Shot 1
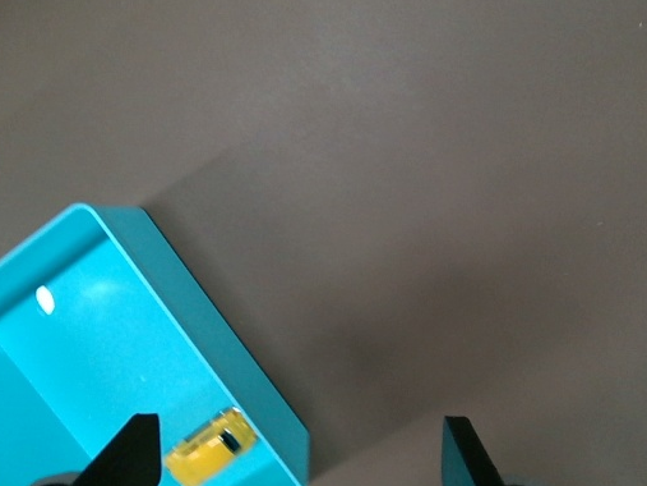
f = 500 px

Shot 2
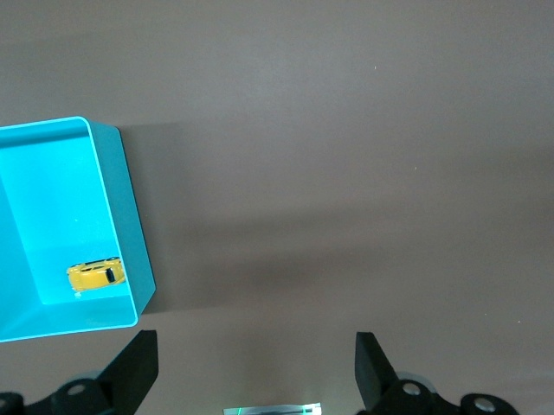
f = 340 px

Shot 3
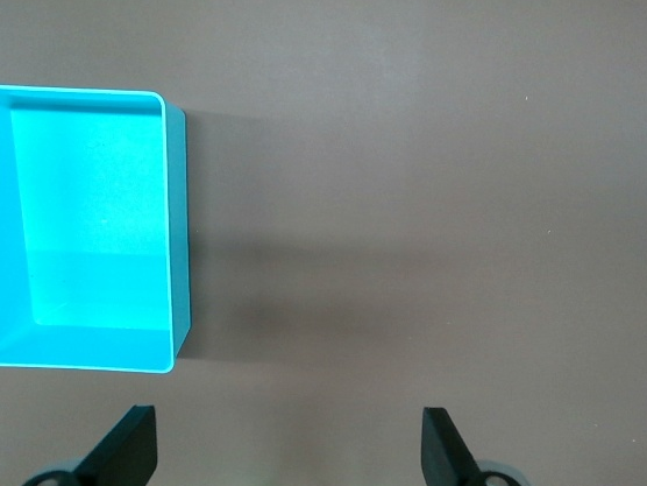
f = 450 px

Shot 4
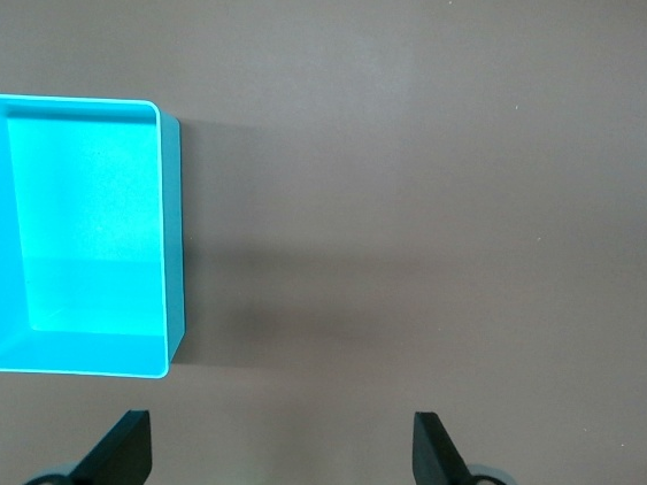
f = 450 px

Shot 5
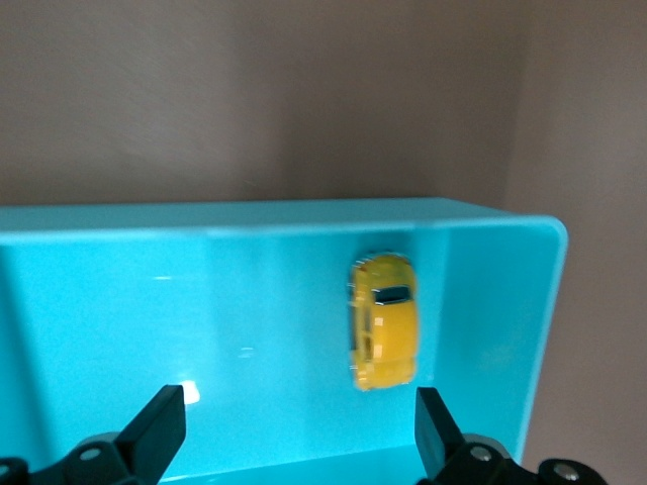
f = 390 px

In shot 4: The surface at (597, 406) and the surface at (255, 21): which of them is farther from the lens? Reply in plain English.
The farther one is the surface at (597, 406).
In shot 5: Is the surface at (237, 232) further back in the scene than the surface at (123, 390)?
no
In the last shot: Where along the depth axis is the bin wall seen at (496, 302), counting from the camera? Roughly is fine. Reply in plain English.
10 inches from the camera.
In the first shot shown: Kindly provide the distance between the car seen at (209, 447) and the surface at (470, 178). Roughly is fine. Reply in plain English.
They're about 14 inches apart.
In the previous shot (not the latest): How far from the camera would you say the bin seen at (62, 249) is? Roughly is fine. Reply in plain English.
The bin seen at (62, 249) sits about 23 inches away.
